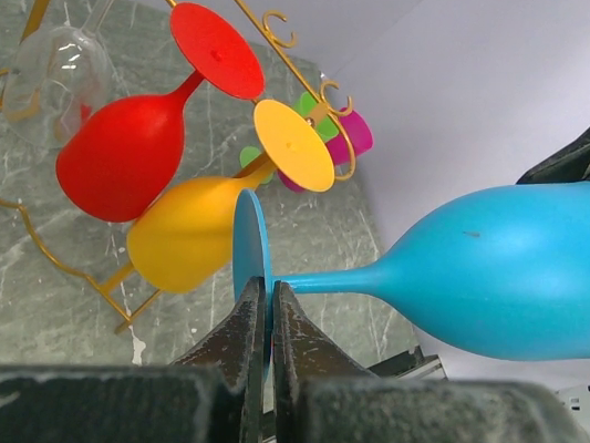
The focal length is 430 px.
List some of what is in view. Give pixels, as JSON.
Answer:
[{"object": "clear glass", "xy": [50, 71]}]

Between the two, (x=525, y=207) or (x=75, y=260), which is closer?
(x=525, y=207)

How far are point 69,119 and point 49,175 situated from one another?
22.9 centimetres

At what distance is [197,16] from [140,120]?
0.081 m

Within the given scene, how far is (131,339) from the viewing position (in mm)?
506

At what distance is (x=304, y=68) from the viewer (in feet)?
3.396

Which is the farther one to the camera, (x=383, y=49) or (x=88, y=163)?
(x=383, y=49)

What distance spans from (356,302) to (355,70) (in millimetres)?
574

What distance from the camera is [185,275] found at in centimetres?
34.7

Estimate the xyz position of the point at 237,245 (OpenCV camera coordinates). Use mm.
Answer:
(-26, 11, 194)

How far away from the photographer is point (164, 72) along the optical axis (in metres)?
0.719

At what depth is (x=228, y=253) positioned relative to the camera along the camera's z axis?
1.132 ft

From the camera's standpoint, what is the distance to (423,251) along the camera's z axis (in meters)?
0.173

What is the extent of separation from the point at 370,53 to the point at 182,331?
31.03 inches

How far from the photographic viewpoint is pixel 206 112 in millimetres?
750

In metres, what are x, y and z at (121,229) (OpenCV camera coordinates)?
(-0.227, 0.011, 0.555)

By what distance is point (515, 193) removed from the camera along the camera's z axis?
0.608 feet

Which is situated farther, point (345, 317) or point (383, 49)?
point (383, 49)
